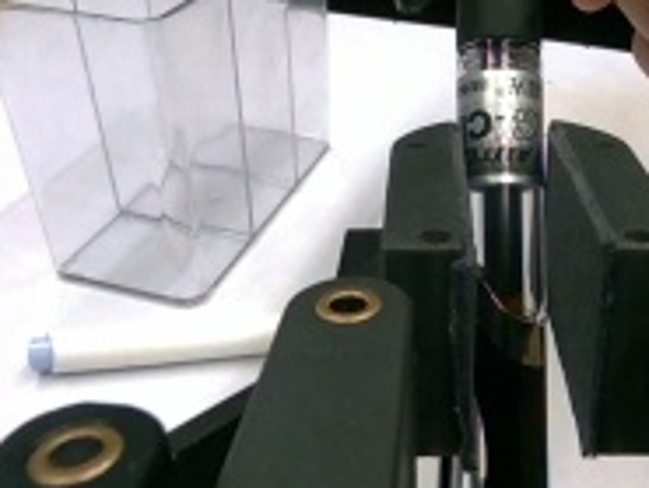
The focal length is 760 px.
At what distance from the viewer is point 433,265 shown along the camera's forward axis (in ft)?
0.263

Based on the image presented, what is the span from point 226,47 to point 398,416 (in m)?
0.209

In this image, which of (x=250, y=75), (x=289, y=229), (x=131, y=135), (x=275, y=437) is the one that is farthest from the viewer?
(x=289, y=229)

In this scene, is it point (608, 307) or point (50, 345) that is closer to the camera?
point (608, 307)

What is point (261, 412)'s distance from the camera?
63mm

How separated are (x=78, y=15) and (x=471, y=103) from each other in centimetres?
16.0

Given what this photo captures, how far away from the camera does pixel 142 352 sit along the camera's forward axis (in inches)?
9.74

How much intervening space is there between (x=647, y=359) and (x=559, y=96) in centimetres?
34.4

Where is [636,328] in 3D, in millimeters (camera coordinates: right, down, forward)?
(33, 9, 78)

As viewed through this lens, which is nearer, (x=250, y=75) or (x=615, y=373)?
(x=615, y=373)

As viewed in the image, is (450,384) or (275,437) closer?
(275,437)

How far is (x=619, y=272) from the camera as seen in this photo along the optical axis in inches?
2.99

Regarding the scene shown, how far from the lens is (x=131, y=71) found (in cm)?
22.8

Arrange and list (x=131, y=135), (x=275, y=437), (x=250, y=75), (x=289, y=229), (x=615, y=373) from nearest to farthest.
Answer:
(x=275, y=437), (x=615, y=373), (x=131, y=135), (x=250, y=75), (x=289, y=229)

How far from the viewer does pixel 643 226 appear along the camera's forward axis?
78mm

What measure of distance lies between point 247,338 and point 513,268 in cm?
16.6

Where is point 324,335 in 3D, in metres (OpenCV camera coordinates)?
(0.000, 0.008, 0.072)

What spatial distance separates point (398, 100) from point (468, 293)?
325mm

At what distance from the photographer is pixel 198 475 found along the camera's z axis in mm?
77

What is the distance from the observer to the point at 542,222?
9.4 cm

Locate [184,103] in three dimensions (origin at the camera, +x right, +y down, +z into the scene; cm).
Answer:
(-4.1, -4.2, 23.8)

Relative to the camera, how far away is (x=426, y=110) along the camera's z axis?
387 mm
